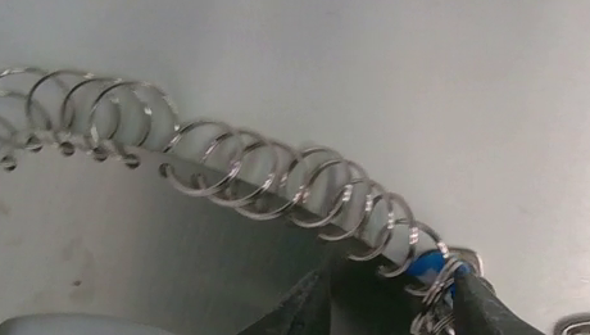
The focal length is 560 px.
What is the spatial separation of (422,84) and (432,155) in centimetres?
2.0

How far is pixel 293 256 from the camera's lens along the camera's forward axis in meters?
0.162

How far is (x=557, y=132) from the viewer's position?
0.146 m

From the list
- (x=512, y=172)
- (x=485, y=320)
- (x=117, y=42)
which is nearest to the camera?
(x=485, y=320)

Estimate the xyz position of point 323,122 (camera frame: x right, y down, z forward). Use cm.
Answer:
(0.9, -1.2, 15.9)

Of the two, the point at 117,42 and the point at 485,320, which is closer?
the point at 485,320

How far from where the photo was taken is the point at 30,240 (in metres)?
0.179

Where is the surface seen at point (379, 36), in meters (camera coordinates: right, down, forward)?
(0.024, -0.036, 0.154)

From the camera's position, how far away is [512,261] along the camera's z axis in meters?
0.150

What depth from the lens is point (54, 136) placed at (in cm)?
17.5

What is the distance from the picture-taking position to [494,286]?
0.151m

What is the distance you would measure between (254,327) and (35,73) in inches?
4.40

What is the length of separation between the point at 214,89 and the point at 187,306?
0.064 metres

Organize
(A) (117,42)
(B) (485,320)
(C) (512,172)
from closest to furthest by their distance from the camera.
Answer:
(B) (485,320) < (C) (512,172) < (A) (117,42)

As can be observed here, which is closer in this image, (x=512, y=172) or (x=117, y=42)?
(x=512, y=172)

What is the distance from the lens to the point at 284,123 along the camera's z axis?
161 mm

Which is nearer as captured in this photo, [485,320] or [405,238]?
[485,320]

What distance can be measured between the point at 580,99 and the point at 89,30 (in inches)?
5.46

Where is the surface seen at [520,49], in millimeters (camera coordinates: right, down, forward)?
(62, -33, 147)

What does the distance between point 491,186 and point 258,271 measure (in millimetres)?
72

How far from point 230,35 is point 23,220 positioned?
0.270ft

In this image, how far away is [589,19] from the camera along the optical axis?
143 mm

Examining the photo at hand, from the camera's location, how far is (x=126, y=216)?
17.2 cm
